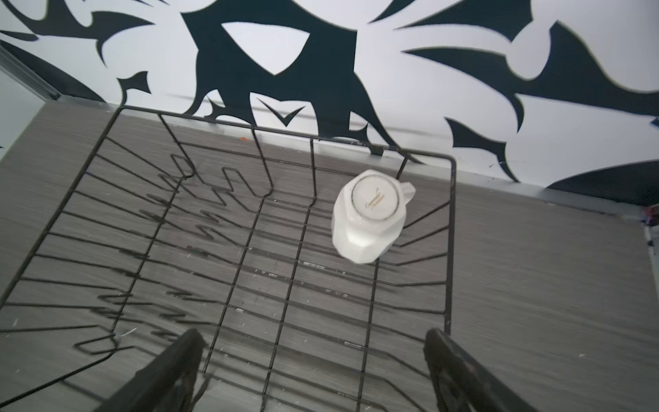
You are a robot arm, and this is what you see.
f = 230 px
[INFO] front-most of pixel column 395, row 286, the white faceted mug at pixel column 369, row 221: The white faceted mug at pixel column 369, row 221.
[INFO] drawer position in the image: Not in frame.
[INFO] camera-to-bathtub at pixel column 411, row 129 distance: Not in view.
